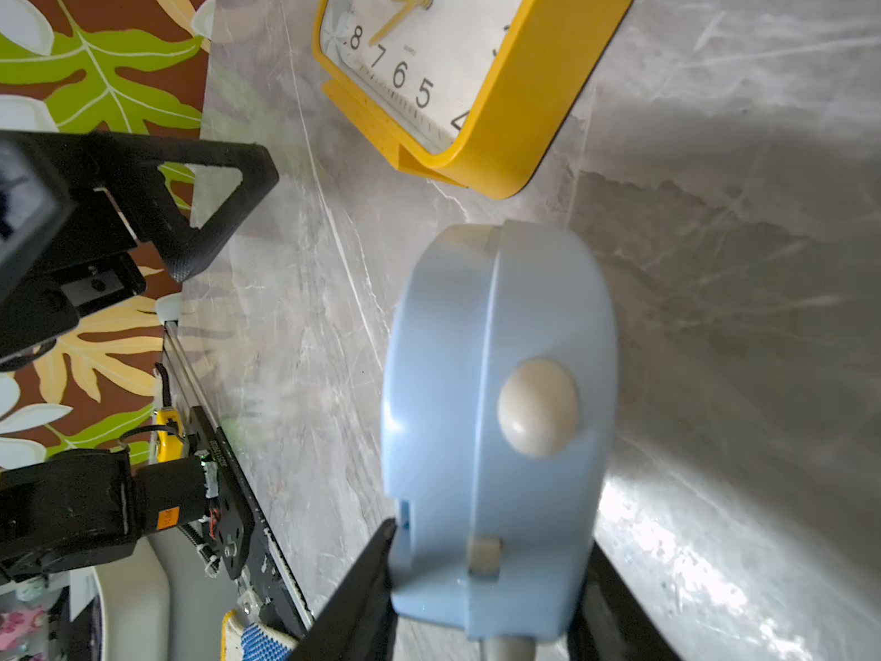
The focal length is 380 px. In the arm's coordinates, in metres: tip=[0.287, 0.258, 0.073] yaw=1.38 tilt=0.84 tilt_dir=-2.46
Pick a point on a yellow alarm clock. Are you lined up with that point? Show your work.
Yellow alarm clock: at (460, 70)
Spot straight below the gripper: (481, 539)
Error right in the picture ≈ -0.040 m
Error up in the picture ≈ 0.148 m
Picture right, in the arm's axes = (cos(yaw), sin(yaw)) = (cos(1.38), sin(1.38)) = (0.190, 0.982)
Picture up, in the arm's axes = (-sin(yaw), cos(yaw)) = (-0.982, 0.190)
Move = error right × picture right + error up × picture up = -0.040 × (0.190, 0.982) + 0.148 × (-0.982, 0.190) = (-0.153, -0.011) m
New position = tip + move = (0.287, 0.258) + (-0.153, -0.011) = (0.134, 0.247) m
Distance to move = √((-0.153)² + (-0.011)²) = 0.153 m
Lined up (within 0.02 m)? 0.153 ≥ 0.02, so no
